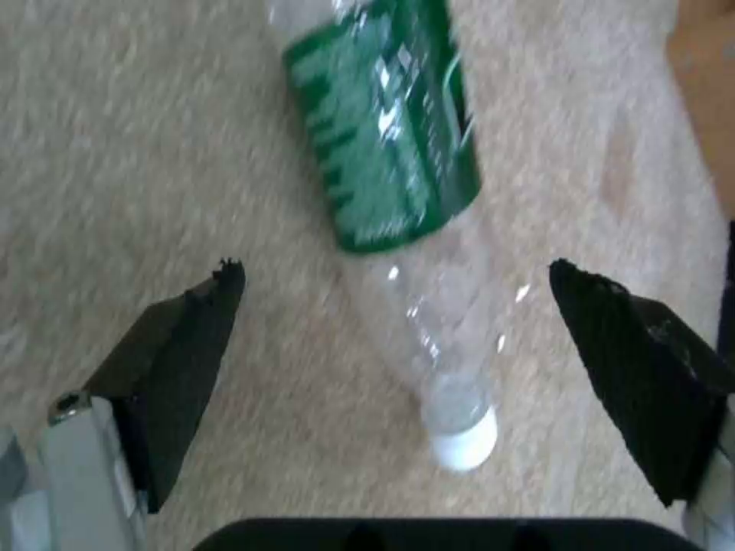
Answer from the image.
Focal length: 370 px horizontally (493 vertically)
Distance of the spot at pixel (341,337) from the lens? 15.8 centimeters
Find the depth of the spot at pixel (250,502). 13.5 centimeters
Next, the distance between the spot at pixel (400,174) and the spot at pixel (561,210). 17.6 centimeters
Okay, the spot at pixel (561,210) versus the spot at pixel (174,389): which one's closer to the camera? the spot at pixel (174,389)
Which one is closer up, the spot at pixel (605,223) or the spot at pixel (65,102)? the spot at pixel (65,102)
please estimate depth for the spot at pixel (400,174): 12.5 centimeters
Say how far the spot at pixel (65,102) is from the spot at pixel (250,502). 11.3 centimeters
